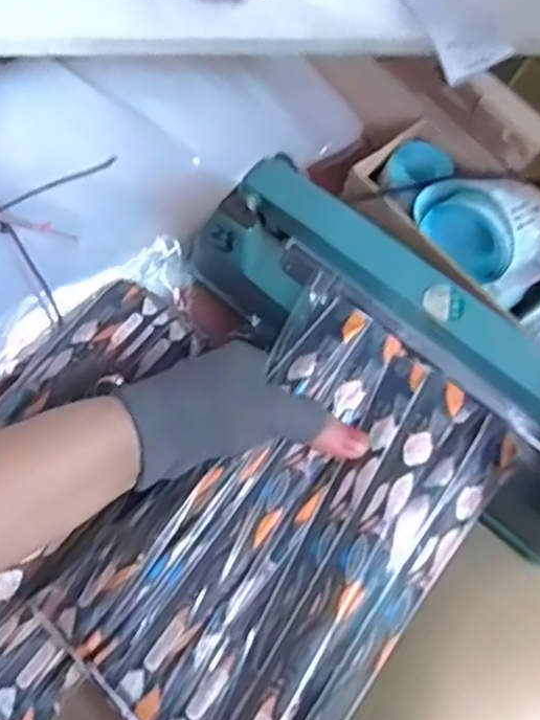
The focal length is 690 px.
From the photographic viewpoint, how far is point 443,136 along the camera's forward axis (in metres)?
0.503

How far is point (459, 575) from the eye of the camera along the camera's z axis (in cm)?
58.9

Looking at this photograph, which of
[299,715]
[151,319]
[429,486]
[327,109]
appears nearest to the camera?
[299,715]

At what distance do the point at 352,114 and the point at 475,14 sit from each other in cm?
11.1

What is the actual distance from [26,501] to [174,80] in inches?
12.54

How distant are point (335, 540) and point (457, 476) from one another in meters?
0.076

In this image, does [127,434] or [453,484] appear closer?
[127,434]

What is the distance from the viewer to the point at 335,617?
0.362m

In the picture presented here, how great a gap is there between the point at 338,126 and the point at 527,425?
25.9 cm

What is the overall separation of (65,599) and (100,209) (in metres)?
0.267

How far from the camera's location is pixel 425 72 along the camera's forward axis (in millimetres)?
488

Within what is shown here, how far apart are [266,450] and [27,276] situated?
8.21 inches

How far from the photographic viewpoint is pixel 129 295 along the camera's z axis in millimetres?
466

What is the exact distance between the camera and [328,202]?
42.1 centimetres

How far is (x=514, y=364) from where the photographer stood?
402 millimetres

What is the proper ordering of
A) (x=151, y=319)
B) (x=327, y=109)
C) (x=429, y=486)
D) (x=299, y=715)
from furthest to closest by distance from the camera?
(x=327, y=109), (x=151, y=319), (x=429, y=486), (x=299, y=715)

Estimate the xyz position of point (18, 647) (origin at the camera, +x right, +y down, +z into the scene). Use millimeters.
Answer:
(-138, 154, 396)

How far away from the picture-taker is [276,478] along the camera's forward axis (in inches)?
15.32

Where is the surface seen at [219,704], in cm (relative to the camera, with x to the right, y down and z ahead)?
(-2.6, 15.7, 35.2)

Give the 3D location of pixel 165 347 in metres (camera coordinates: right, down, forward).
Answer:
(-0.070, -0.009, 0.458)

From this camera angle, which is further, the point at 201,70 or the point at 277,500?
the point at 201,70

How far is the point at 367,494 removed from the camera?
1.256ft

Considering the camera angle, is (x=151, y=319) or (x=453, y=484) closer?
(x=453, y=484)
